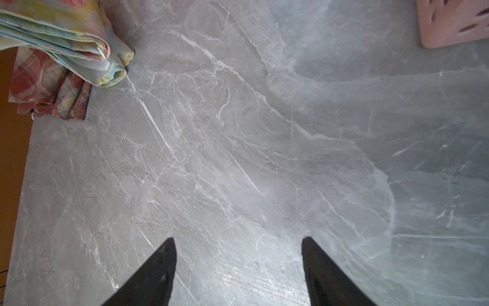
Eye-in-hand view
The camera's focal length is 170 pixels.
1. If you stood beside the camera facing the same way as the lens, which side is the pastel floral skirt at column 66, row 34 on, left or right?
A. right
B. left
B
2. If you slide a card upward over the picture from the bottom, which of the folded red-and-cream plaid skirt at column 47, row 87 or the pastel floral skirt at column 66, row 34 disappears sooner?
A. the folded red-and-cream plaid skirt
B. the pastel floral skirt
A
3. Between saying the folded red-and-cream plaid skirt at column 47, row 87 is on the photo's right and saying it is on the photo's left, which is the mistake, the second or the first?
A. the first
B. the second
A
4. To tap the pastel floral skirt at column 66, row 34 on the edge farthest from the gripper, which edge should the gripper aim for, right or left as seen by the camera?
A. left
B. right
A
